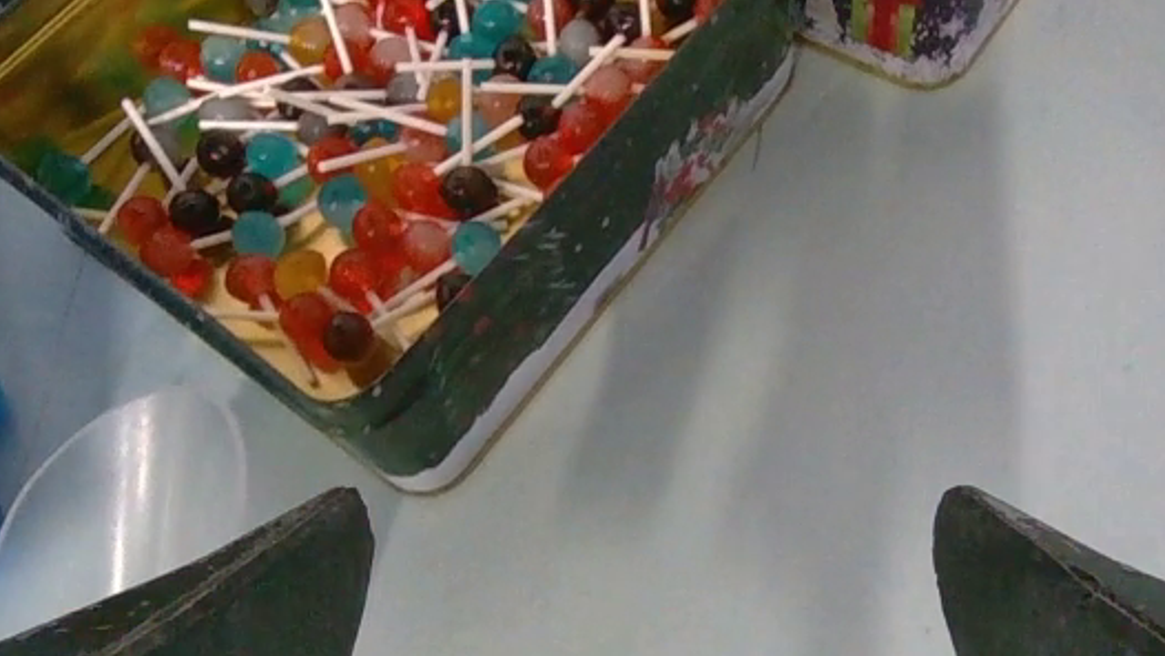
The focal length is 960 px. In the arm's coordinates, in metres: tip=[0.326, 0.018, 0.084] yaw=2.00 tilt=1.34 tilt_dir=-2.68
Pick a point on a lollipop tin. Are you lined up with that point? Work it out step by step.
Lollipop tin: pixel (370, 94)
Going straight down, the gripper lands at: (698, 623)
Offset right in the image ≈ -0.089 m
Offset up in the image ≈ 0.153 m
Image right, in the arm's axes = (cos(yaw), sin(yaw)) = (cos(2.00), sin(2.00)) = (-0.416, 0.909)
Image up, in the arm's axes = (-sin(yaw), cos(yaw)) = (-0.909, -0.416)
Move = offset right * image right + offset up * image up = -0.089 * (-0.416, 0.909) + 0.153 * (-0.909, -0.416) = (-0.102, -0.145) m
Goal = tip + move = (0.326, 0.018) + (-0.102, -0.145) = (0.224, -0.127) m
Length of the move = sqrt((-0.102)^2 + (-0.145)^2) = 0.177 m
Lined up (within 0.02 m)? 0.177 >= 0.02, so no
